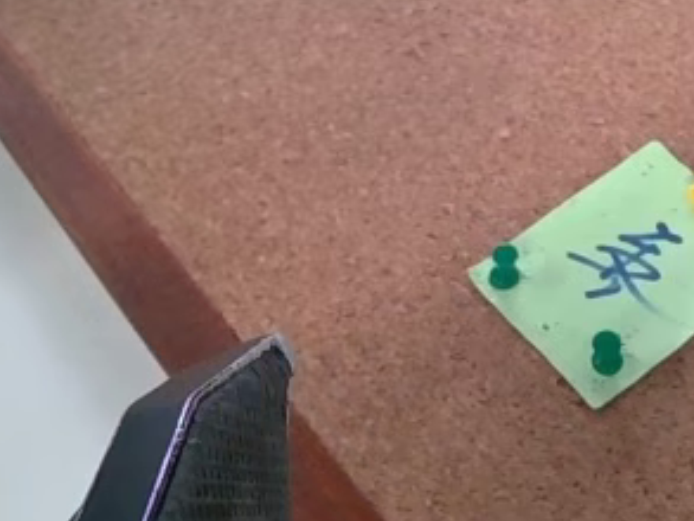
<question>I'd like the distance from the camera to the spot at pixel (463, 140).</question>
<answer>27.0 cm</answer>
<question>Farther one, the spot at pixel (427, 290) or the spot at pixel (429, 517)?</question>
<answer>The spot at pixel (427, 290)</answer>
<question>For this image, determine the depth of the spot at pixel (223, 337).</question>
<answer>23.6 cm</answer>
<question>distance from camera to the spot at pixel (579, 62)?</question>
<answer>28.6 cm</answer>
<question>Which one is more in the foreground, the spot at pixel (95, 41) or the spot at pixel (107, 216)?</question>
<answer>The spot at pixel (107, 216)</answer>
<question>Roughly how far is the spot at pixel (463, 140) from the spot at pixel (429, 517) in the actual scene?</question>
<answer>11.2 cm</answer>
